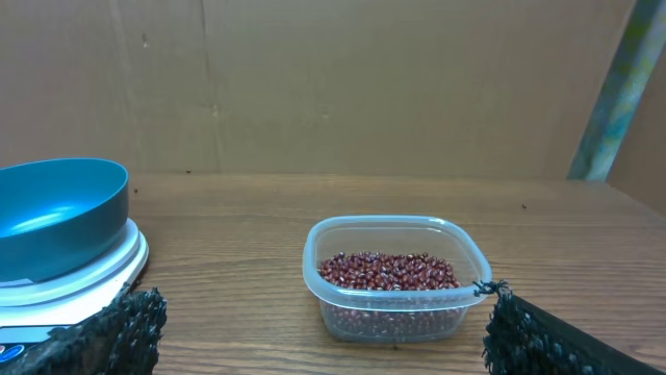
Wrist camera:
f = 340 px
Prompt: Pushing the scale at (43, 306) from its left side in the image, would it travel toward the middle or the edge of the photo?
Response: the middle

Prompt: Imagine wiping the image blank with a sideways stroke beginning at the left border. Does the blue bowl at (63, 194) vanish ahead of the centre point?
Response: yes

